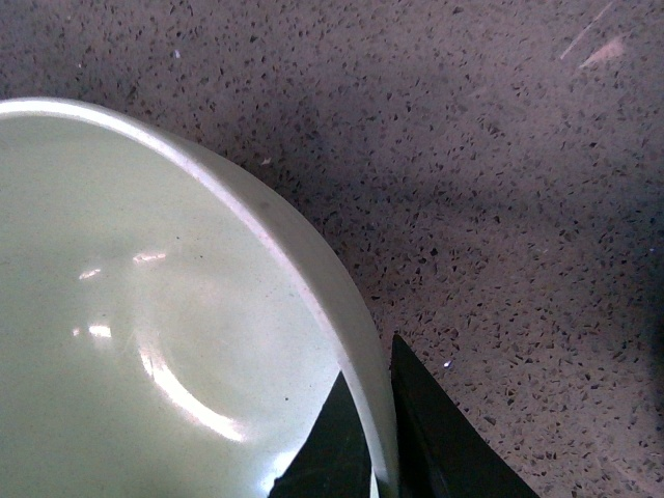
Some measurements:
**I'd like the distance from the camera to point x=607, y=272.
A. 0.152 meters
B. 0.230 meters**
A. 0.152 meters

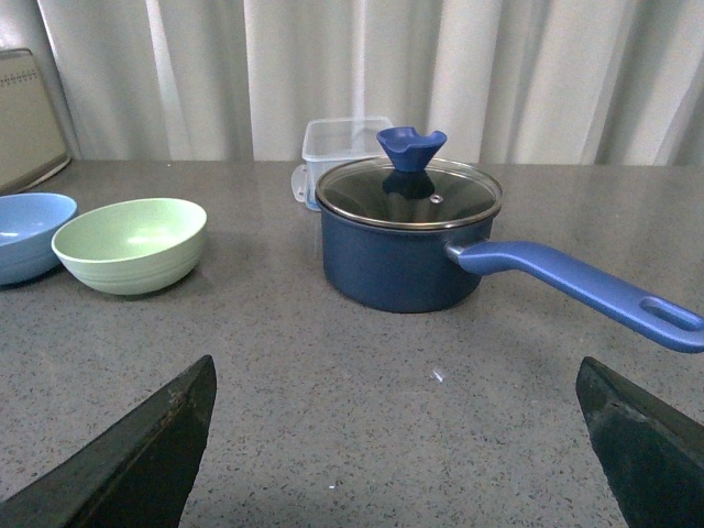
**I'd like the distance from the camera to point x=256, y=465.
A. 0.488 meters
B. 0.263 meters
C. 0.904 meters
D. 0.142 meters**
B. 0.263 meters

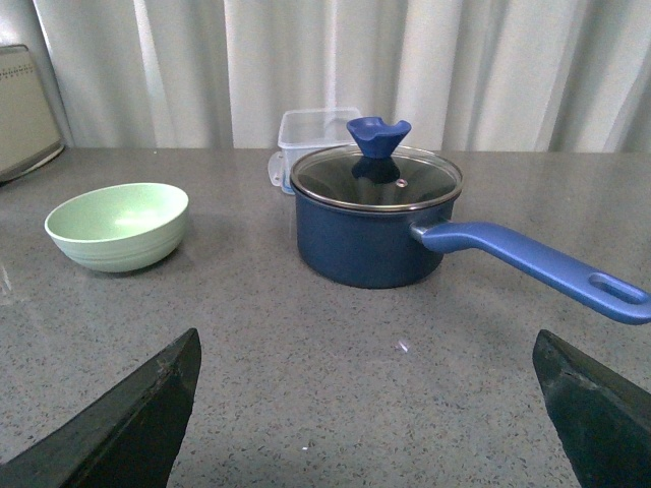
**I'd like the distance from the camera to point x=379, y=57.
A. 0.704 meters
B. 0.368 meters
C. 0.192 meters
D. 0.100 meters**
A. 0.704 meters

